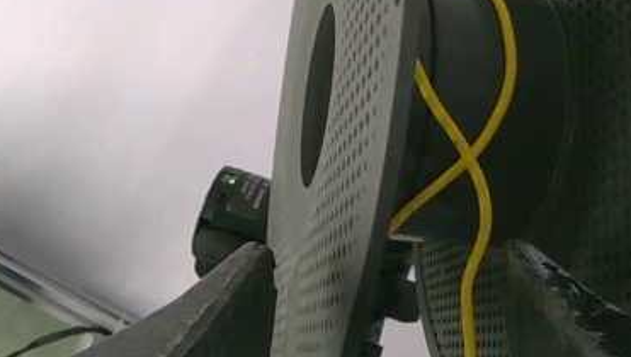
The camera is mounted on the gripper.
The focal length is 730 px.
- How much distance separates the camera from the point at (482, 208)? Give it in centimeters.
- ~19.4 cm.
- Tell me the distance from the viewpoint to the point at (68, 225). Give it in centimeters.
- ~83.6 cm.
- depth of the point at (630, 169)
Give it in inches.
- ~6.1 in.
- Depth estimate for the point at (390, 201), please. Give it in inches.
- ~5.1 in.
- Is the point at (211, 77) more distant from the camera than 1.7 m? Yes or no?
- No.
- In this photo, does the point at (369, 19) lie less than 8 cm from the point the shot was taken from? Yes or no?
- No.
